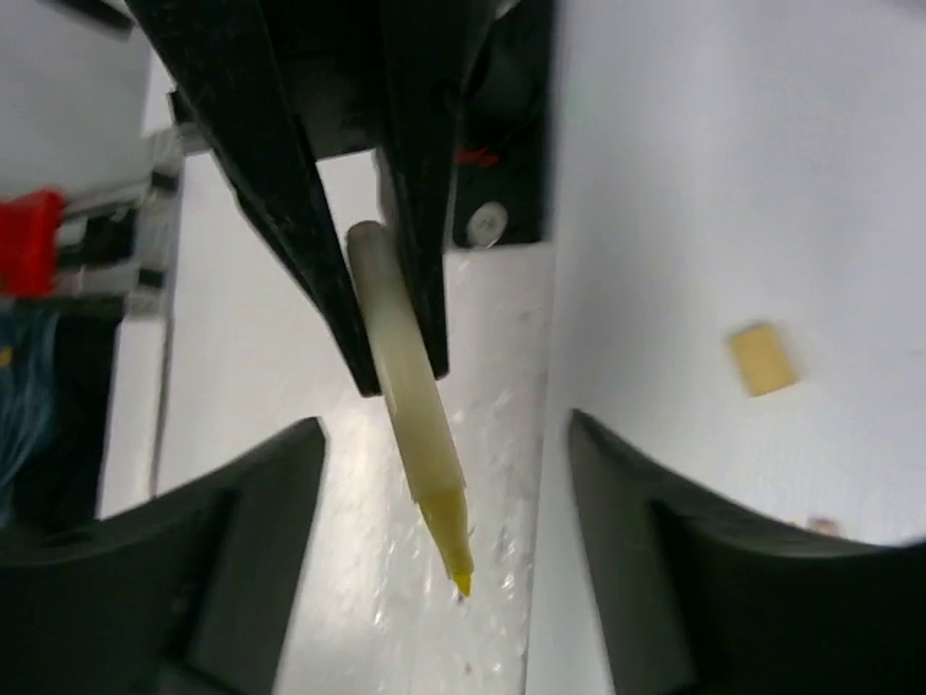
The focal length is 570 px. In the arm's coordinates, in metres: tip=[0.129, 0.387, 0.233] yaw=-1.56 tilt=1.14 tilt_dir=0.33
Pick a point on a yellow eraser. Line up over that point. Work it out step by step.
Yellow eraser: at (760, 355)
Spot straight below the gripper: (445, 425)
Error right in the picture ≈ 0.050 m
Error up in the picture ≈ 0.038 m
Picture right, in the arm's axes = (cos(yaw), sin(yaw)) = (cos(-1.56), sin(-1.56)) = (0.011, -1.000)
Picture up, in the arm's axes = (-sin(yaw), cos(yaw)) = (1.000, 0.011)
Move = error right · picture right + error up · picture up = 0.050 · (0.011, -1.000) + 0.038 · (1.000, 0.011) = (0.039, -0.050) m
Goal = tip + move = (0.129, 0.387) + (0.039, -0.050) = (0.168, 0.337) m
Length of the move = √(0.039² + (-0.050)²) = 0.063 m
Lined up before the move (within 0.02 m)? 0.063 ≥ 0.02, so no
